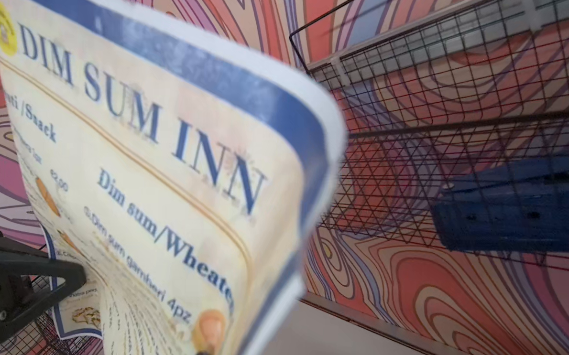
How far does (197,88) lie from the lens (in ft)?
0.25

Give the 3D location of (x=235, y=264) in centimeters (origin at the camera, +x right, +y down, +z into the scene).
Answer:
(-1.4, 2.3, 8.8)

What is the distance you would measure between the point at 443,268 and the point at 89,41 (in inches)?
21.30

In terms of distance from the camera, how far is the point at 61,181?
13.4 centimetres

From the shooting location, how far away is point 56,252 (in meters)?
0.23

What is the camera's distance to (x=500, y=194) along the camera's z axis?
0.21 meters

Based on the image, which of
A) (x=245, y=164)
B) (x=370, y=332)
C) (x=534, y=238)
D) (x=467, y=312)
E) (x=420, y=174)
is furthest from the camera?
(x=370, y=332)

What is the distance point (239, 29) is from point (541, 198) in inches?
16.37

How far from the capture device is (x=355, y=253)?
2.064ft

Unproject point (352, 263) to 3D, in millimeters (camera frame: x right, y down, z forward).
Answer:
(122, 154, 650)

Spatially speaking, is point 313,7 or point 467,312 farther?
point 467,312

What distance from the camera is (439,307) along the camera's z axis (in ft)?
1.87

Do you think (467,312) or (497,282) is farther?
(467,312)

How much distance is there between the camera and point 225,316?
0.297 feet

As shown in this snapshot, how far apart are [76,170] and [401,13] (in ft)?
1.15

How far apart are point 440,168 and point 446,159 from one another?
13mm

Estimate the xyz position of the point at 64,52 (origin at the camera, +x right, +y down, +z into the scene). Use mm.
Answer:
(-76, -41, 98)

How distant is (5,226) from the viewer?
50.6 centimetres

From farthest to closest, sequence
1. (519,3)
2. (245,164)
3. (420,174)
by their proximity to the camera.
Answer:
(420,174) > (519,3) > (245,164)

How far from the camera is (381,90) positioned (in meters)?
0.42

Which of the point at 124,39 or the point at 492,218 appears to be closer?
the point at 124,39

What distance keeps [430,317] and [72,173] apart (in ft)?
2.01

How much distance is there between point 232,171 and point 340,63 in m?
0.32
